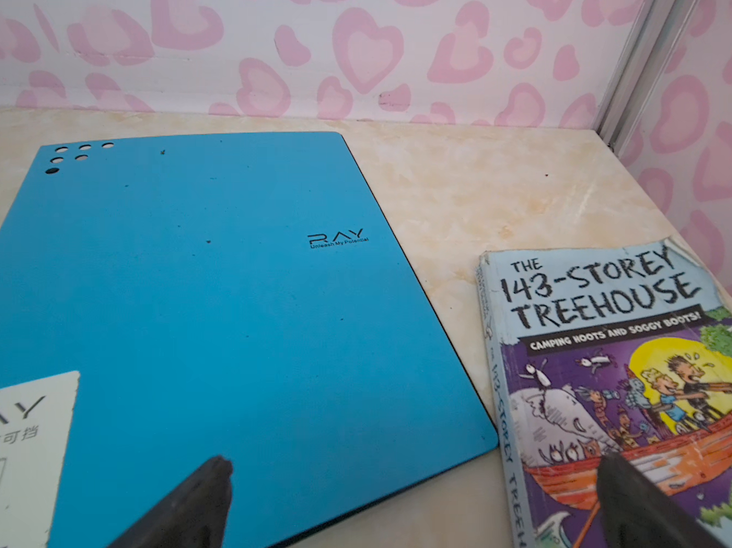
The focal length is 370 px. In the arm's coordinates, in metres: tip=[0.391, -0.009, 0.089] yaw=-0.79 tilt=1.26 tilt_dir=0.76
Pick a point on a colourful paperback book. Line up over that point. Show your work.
Colourful paperback book: pixel (620, 359)
Where the gripper would land: (396, 546)
Error right in the picture: about 0.113 m
Error up in the picture: about 0.070 m
Picture right, in the arm's axes = (cos(yaw), sin(yaw)) = (cos(-0.79), sin(-0.79)) = (0.704, -0.710)
Picture up, in the arm's axes = (-sin(yaw), cos(yaw)) = (0.710, 0.704)
Move = error right * picture right + error up * picture up = 0.113 * (0.704, -0.710) + 0.070 * (0.710, 0.704) = (0.129, -0.031) m
Goal = tip + move = (0.391, -0.009) + (0.129, -0.031) = (0.520, -0.040) m
Length of the move = sqrt(0.129^2 + (-0.031)^2) = 0.133 m
Lined up before moving (within 0.02 m)? 0.133 >= 0.02, so no
